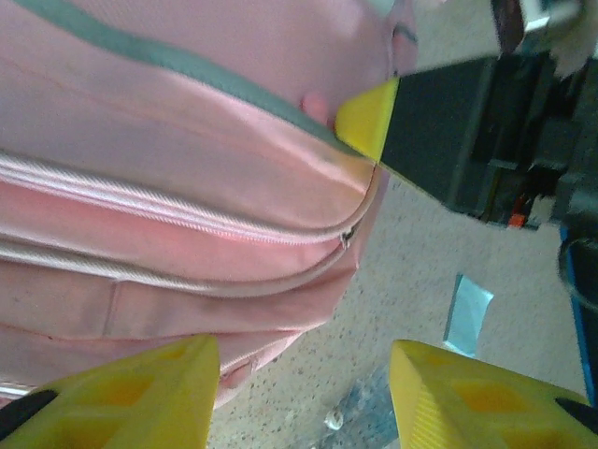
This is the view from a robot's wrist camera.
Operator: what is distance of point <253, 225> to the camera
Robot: 15.1 centimetres
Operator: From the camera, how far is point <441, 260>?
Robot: 38.4 centimetres
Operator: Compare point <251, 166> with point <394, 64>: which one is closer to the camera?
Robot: point <251, 166>
